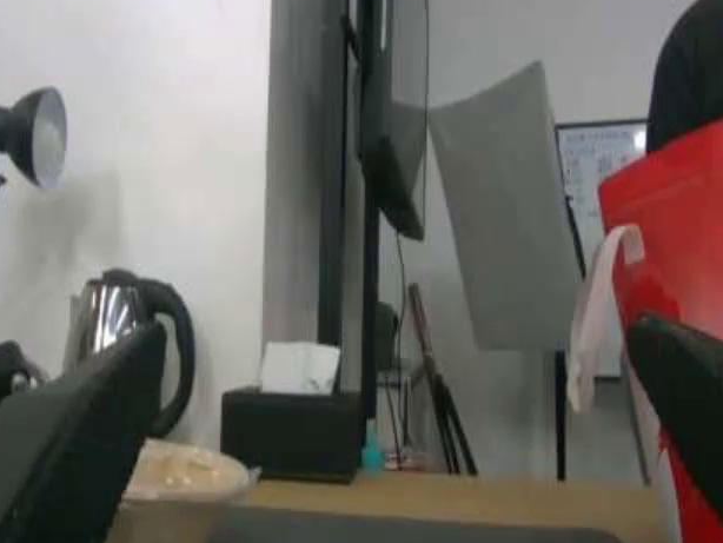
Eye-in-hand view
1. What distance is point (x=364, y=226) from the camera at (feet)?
approximately 4.6 ft
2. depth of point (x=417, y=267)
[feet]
approximately 10.6 ft
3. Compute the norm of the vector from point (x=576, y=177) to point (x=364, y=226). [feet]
approximately 5.0 ft
